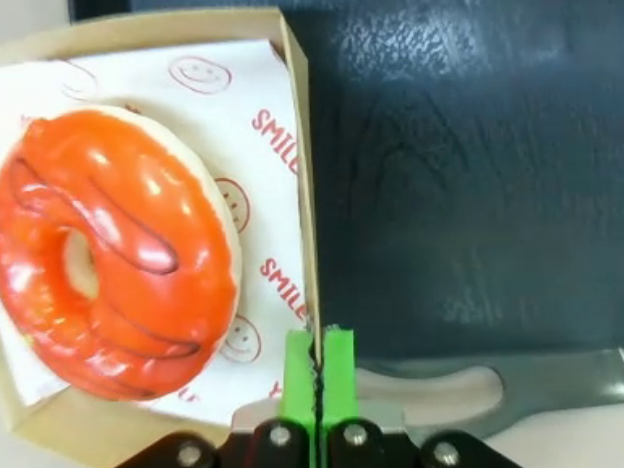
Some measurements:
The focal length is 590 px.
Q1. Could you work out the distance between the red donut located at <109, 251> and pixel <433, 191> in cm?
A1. 15.4 cm

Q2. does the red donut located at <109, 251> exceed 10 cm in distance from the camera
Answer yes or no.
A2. Yes

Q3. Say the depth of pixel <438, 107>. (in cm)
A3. 24.2 cm

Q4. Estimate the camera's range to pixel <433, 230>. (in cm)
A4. 26.2 cm

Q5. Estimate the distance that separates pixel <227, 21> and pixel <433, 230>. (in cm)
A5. 15.4 cm

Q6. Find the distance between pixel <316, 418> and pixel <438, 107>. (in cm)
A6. 16.3 cm

